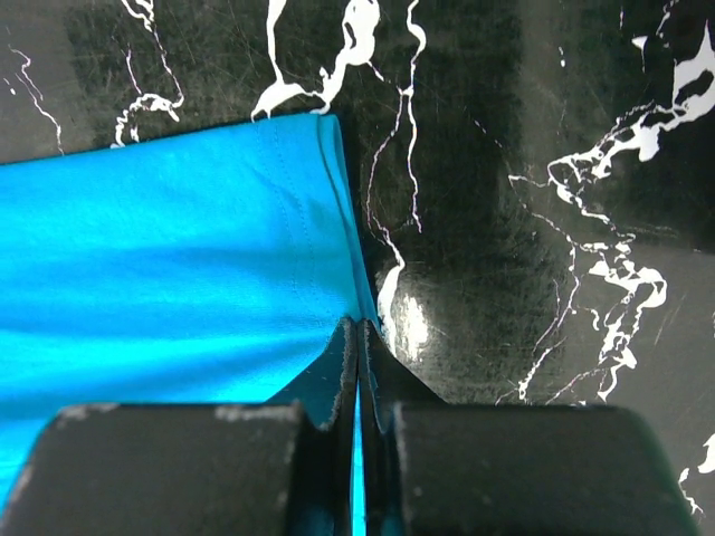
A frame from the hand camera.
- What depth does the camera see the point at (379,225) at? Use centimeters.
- 16.3 centimeters
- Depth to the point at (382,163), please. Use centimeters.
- 15.4 centimeters
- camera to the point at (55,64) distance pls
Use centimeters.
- 15.1 centimeters
